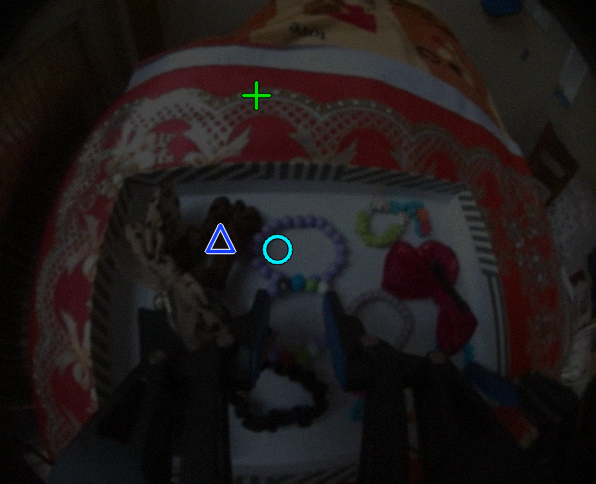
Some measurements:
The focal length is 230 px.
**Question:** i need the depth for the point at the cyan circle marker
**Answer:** Roughly 174 mm.

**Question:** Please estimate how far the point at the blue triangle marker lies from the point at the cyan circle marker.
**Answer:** Around 45 mm.

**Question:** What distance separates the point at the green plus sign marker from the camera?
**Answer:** 204 mm, roughly.

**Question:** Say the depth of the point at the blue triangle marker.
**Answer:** 148 mm.

